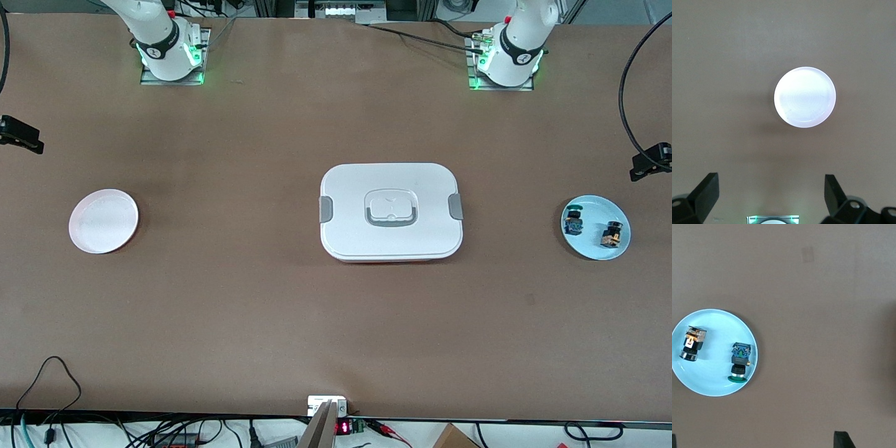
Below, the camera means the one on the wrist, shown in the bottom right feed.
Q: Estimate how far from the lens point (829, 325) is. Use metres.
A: 0.546 m
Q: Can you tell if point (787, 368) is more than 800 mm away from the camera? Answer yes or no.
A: no
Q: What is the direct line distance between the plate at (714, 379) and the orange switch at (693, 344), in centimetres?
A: 9.4 cm
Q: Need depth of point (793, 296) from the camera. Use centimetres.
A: 53.5 cm
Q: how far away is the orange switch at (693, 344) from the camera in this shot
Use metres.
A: 0.512 m
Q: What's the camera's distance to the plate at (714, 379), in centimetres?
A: 56.0 cm
